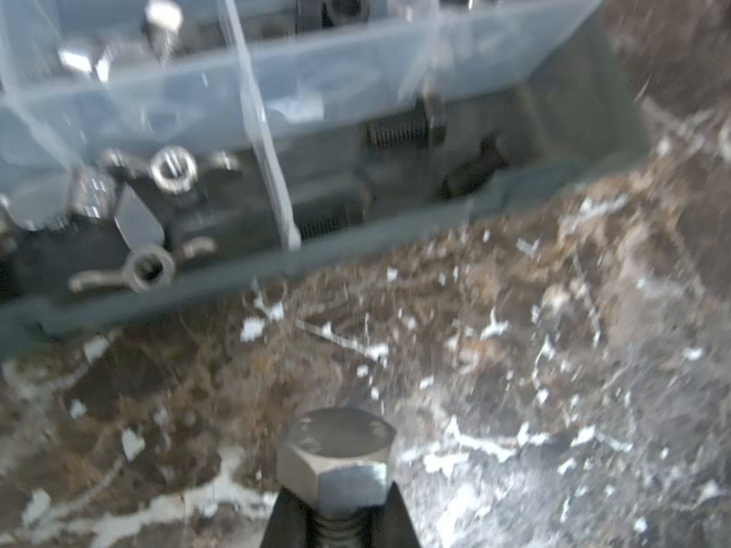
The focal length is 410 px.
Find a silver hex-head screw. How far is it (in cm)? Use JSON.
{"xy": [310, 469], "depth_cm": 7.2}
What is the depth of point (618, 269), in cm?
20.5
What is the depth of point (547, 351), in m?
0.192
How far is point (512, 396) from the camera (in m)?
0.186
